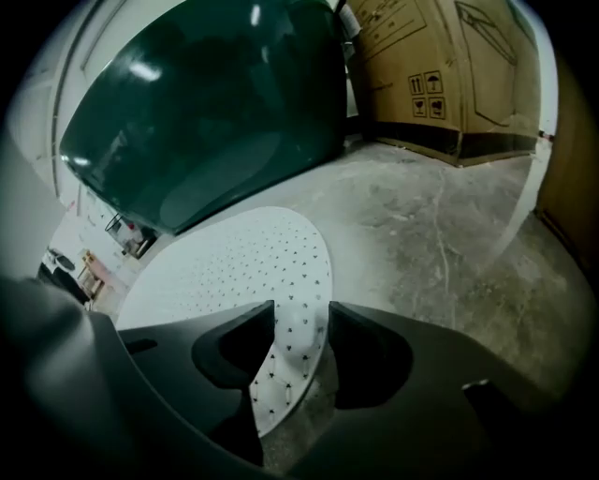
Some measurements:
- Tell me the distance from the viewpoint to point (227, 115). Measure in centimetres.
- 24.1 cm
- Estimate the camera's range to point (185, 221). Measure in centimetres.
- 40.8 cm
- For my depth test, please say which of point (402, 177) and point (291, 232) is the farther object.
- point (402, 177)
- Depth comparison between point (299, 163) and point (424, 284): which is farther?
- point (299, 163)
